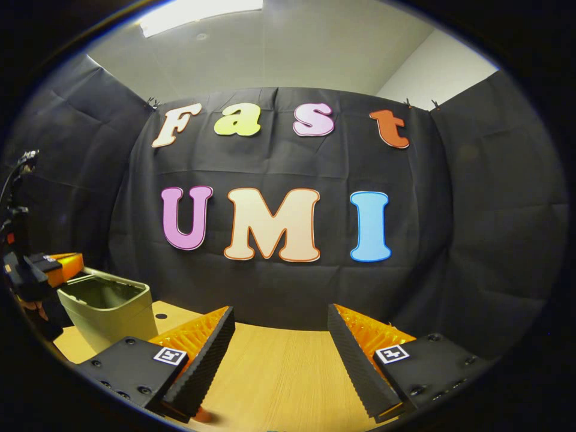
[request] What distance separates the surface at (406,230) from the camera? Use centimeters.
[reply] Depth: 68.5 cm.
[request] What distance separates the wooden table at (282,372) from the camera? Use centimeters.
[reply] Depth: 38.2 cm.
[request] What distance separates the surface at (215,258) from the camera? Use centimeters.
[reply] Depth: 73.0 cm.
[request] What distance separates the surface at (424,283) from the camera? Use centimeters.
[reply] Depth: 65.8 cm.
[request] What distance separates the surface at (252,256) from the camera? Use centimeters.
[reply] Depth: 71.6 cm.
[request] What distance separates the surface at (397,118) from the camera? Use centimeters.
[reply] Depth: 81.0 cm.
